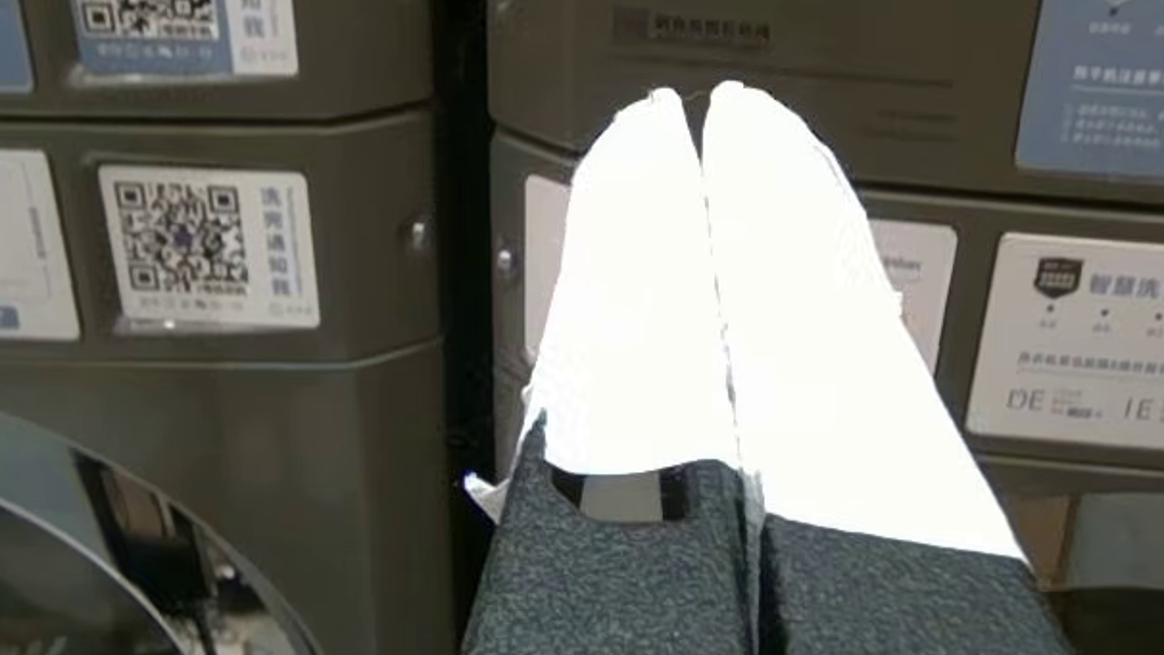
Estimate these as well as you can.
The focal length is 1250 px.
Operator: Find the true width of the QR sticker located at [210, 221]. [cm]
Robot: 9.8 cm
